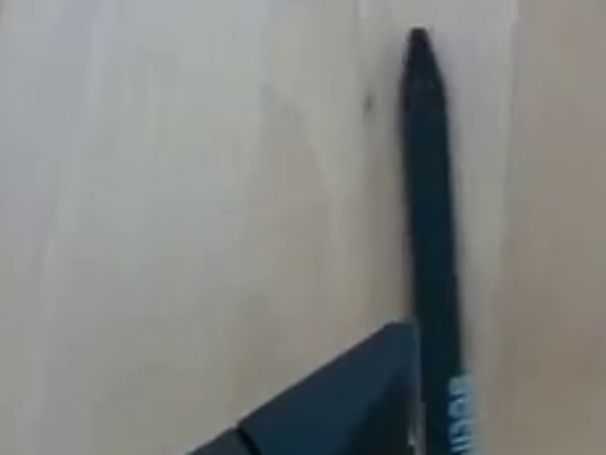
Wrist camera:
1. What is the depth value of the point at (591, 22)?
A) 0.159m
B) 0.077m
A)
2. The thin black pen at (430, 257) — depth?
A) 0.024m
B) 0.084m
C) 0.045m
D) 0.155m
D)
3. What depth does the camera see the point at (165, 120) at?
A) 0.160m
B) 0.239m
A)
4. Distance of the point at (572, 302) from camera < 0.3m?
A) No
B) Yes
B)
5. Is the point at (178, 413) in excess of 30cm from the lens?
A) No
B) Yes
A)
